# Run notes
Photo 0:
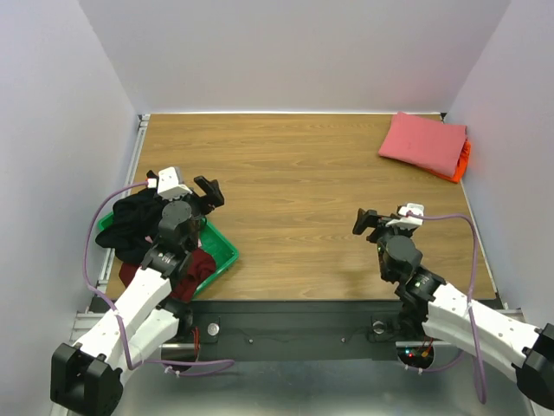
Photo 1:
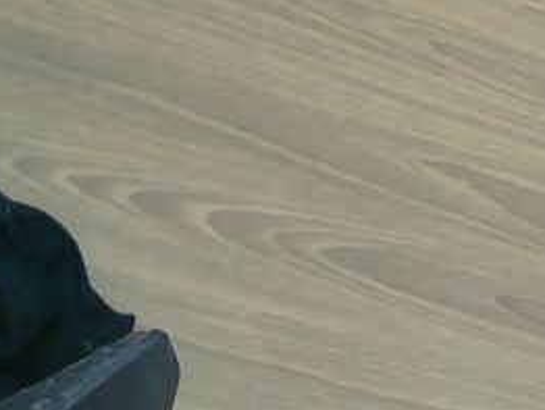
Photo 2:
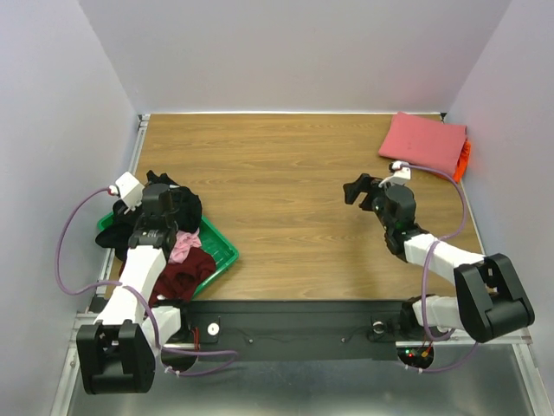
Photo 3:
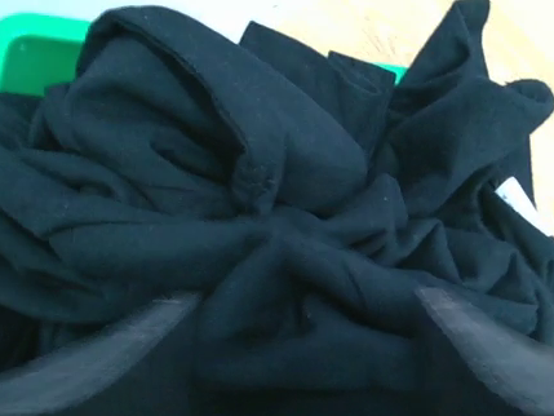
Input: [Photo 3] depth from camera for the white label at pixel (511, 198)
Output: 0.214 metres
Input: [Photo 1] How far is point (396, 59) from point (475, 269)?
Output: 0.142 metres
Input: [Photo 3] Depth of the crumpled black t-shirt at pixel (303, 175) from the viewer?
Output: 0.162 metres
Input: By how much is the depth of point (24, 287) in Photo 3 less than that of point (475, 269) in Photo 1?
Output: 0.259 metres
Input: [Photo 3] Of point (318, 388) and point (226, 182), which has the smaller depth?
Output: point (318, 388)
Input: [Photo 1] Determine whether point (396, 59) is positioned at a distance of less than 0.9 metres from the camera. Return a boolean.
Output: true
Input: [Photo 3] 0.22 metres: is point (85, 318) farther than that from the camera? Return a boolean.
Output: false
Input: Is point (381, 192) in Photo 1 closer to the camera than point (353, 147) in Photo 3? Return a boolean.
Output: false
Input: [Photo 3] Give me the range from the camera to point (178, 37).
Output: 0.150 metres
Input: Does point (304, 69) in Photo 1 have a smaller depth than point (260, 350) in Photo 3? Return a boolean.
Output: false
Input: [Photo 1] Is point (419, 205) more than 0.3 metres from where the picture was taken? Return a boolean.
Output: true
